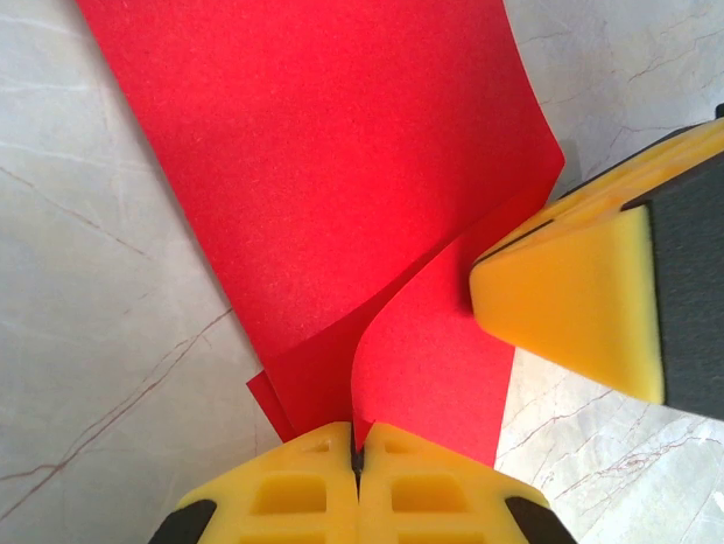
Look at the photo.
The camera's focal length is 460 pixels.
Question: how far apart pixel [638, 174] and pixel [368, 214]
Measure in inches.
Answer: Just about 2.2 in.

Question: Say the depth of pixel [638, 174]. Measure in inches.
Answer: 3.7 in or so.

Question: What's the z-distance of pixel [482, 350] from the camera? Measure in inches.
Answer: Depth: 4.5 in.

